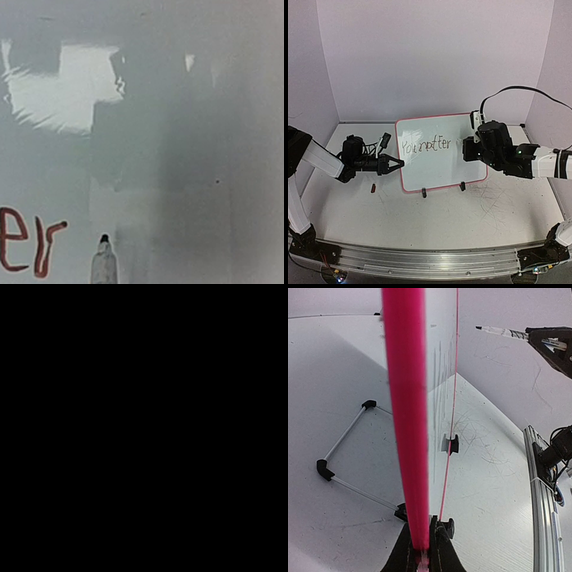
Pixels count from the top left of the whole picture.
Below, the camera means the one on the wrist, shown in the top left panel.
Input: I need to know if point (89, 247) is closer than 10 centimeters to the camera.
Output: no
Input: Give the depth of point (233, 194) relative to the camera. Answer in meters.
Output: 0.179
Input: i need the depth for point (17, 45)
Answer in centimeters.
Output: 16.6
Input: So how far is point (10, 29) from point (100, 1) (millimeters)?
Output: 37
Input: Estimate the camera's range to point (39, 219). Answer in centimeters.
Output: 18.4
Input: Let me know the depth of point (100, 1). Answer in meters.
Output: 0.161
